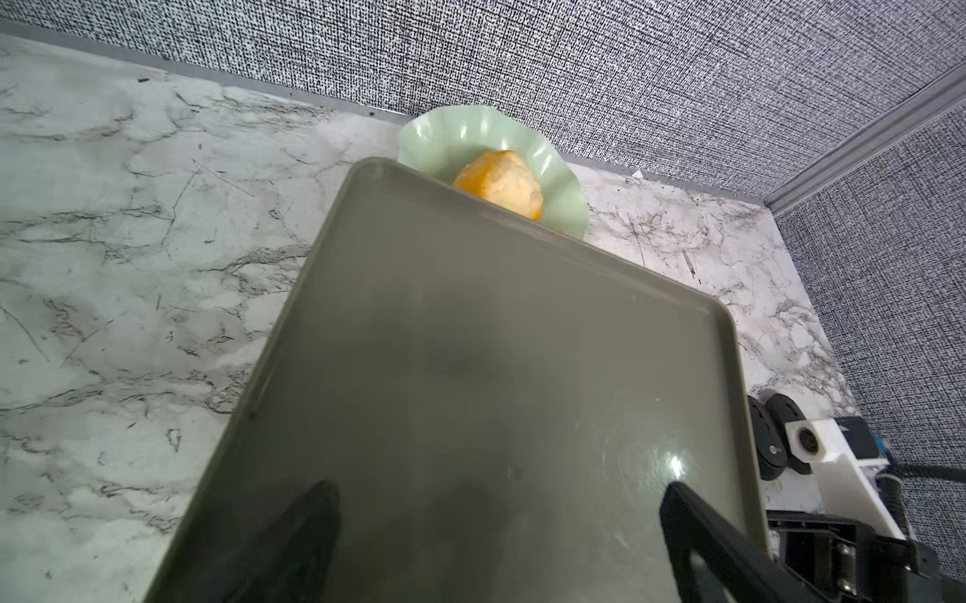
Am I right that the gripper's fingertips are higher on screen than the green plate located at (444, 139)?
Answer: no
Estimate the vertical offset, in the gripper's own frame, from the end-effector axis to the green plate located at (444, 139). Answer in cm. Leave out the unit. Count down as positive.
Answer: -7.3
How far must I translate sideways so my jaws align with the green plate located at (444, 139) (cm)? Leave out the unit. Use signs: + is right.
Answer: -5.2
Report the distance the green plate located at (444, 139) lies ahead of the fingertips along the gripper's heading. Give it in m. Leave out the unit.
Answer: 0.353
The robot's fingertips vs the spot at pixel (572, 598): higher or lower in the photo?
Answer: higher
